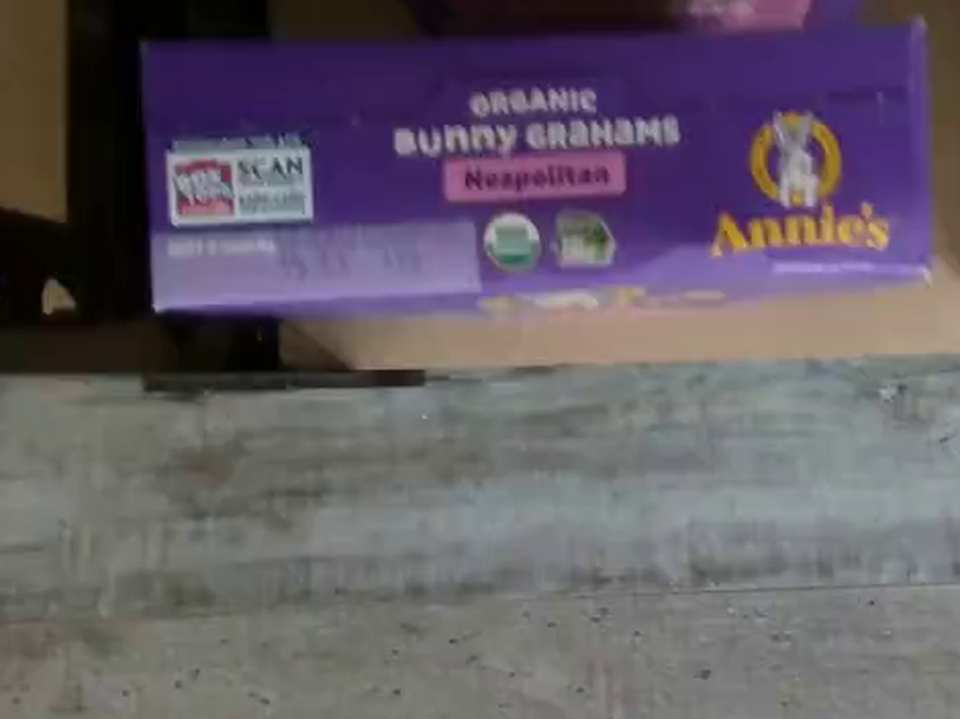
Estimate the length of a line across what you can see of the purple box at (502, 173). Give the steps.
Physical size: about 13.5 cm
Endpoints: (150, 183), (928, 162)
Size in the image = sqrt((928 - 150)^2 + (183 - 162)^2) = 778 px
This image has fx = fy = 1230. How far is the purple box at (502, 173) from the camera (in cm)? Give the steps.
Depth = focal length * physical size / size in the image = 1230 * 13.5 / 778 = 21.3 cm
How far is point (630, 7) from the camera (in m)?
0.35
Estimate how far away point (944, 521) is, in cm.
47.7
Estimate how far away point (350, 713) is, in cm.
48.1
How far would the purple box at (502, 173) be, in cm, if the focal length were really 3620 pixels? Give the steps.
Depth = focal length * physical size / size in the image = 3620 * 13.5 / 778 = 62.8 cm
